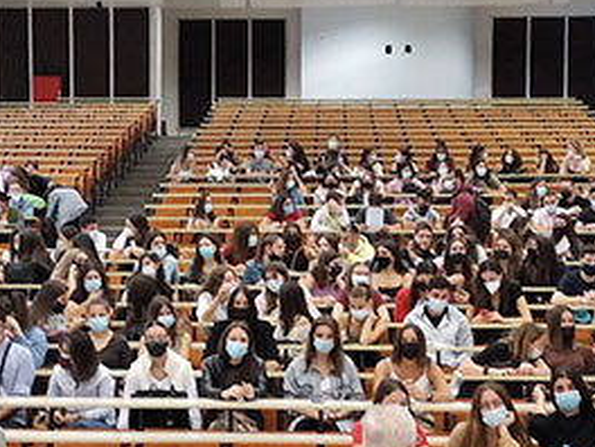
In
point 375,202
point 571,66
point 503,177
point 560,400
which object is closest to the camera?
point 560,400

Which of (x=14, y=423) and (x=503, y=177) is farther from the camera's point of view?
(x=503, y=177)

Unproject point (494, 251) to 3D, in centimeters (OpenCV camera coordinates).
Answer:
(152, 22, 1127)

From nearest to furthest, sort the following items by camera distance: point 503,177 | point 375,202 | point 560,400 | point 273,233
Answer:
point 560,400, point 273,233, point 375,202, point 503,177

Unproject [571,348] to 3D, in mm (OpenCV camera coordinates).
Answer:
(1534, 703, 8191)

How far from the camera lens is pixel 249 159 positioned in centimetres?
2092

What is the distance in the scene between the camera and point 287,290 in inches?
368

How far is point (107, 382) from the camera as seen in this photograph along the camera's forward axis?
7.93m

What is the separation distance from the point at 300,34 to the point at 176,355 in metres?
23.5

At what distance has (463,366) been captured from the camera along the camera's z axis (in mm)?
8290

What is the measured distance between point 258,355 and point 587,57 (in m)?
23.4

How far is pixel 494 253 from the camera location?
11.1 metres

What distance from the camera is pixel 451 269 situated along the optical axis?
1125 centimetres

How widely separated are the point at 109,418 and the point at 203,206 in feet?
25.2

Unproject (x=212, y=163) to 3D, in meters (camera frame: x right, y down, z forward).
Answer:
(-1.19, -0.84, 20.57)

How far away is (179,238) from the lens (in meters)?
15.3

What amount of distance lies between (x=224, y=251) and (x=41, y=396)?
5.11m

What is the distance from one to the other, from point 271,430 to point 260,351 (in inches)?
35.4

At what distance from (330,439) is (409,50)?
81.2 feet

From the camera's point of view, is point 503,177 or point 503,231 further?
point 503,177

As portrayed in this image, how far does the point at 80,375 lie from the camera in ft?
25.9

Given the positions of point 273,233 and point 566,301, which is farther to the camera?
point 273,233

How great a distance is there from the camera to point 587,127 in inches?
966
